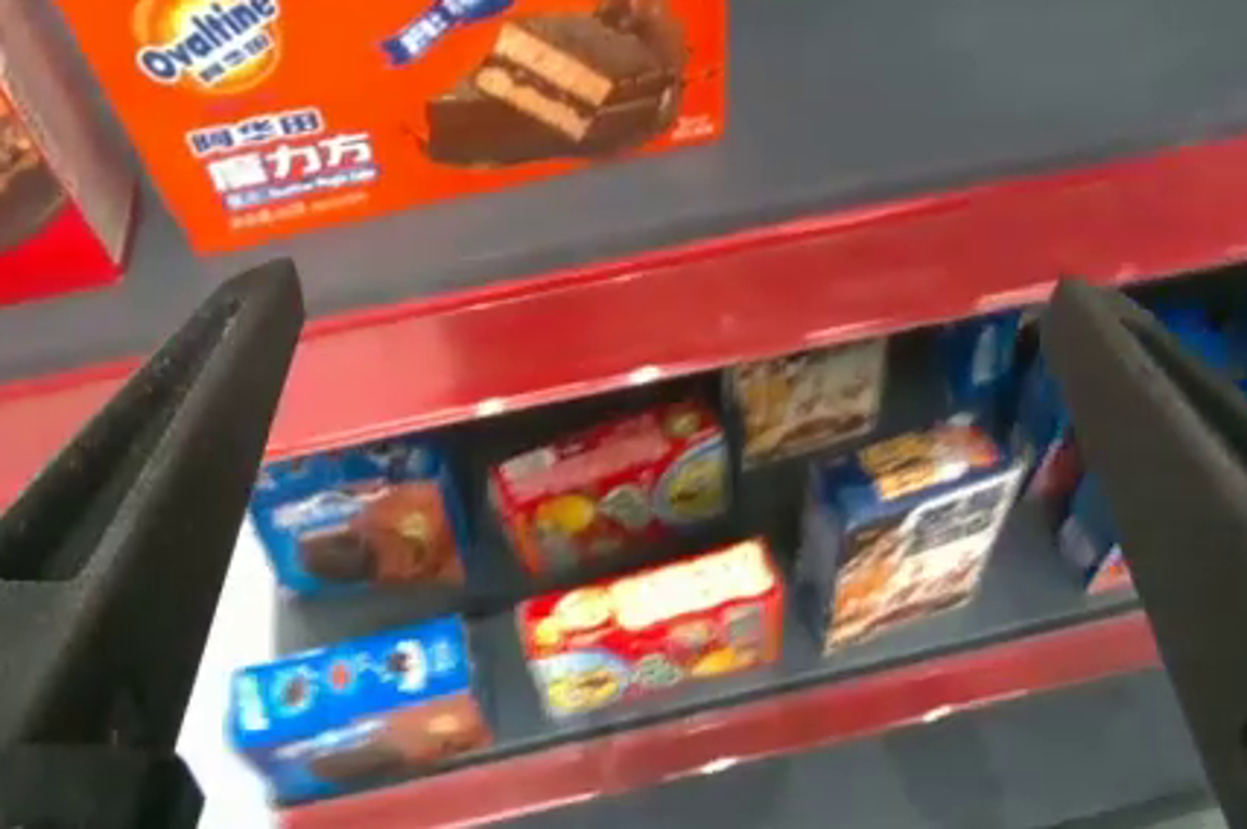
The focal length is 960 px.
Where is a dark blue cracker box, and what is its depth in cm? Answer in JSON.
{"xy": [351, 710], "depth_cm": 49.4}
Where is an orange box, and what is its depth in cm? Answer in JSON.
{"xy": [398, 21], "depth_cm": 24.5}
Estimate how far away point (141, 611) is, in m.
0.085
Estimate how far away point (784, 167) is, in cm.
28.6
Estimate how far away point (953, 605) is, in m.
0.578
